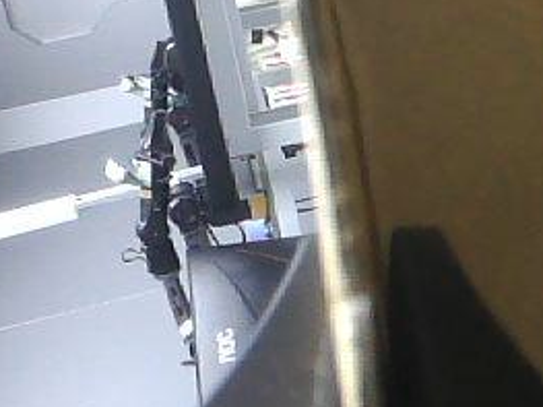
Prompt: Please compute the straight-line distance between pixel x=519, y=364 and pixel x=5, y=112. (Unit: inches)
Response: about 160.2 inches

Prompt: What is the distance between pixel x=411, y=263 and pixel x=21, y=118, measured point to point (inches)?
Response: about 160.0 inches

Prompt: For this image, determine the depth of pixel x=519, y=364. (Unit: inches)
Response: about 3.4 inches

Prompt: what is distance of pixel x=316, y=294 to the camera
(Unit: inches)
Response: about 4.0 inches

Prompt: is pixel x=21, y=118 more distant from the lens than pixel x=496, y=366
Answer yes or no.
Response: yes

